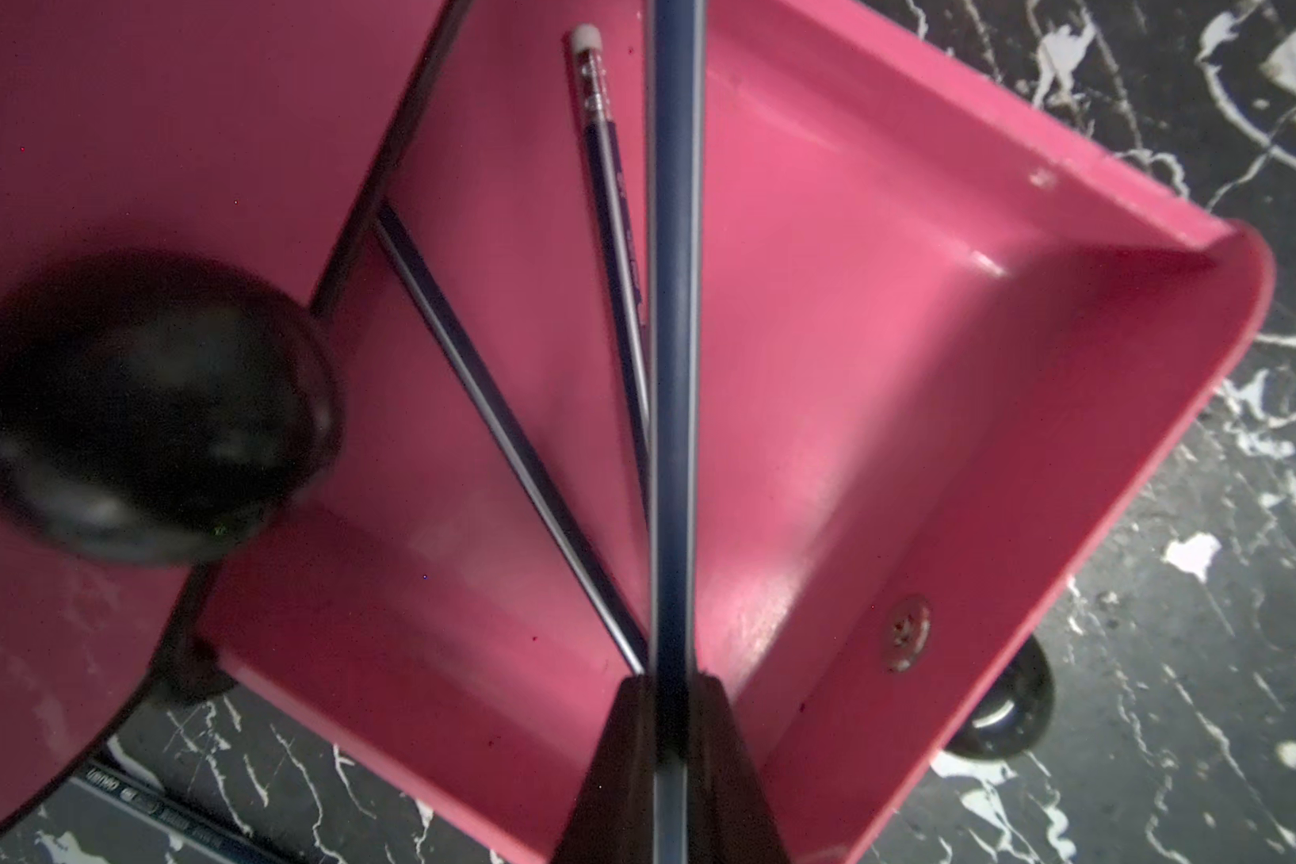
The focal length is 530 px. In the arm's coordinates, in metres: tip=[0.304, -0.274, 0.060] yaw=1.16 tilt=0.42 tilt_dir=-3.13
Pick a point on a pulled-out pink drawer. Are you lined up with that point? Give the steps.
Pulled-out pink drawer: pixel (978, 317)
Spot straight below the gripper: (675, 705)
Offset right in the image ≈ 0.061 m
Offset up in the image ≈ 0.066 m
Image right, in the arm's axes = (cos(yaw), sin(yaw)) = (cos(1.16), sin(1.16)) = (0.399, 0.917)
Image up, in the arm's axes = (-sin(yaw), cos(yaw)) = (-0.917, 0.399)
Move = offset right * image right + offset up * image up = 0.061 * (0.399, 0.917) + 0.066 * (-0.917, 0.399) = (-0.036, 0.082) m
Goal = tip + move = (0.304, -0.274) + (-0.036, 0.082) = (0.268, -0.192) m
Distance to move = sqrt((-0.036)^2 + 0.082^2) = 0.090 m
Lined up (within 0.02 m)? 0.090 >= 0.02, so no
